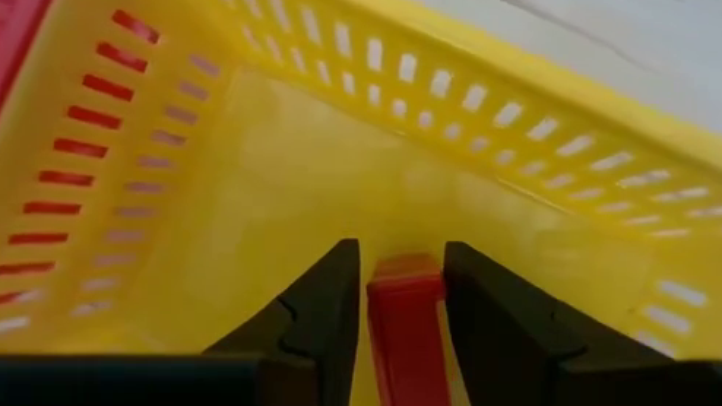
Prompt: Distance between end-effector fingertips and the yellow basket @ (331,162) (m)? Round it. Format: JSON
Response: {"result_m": 0.04}

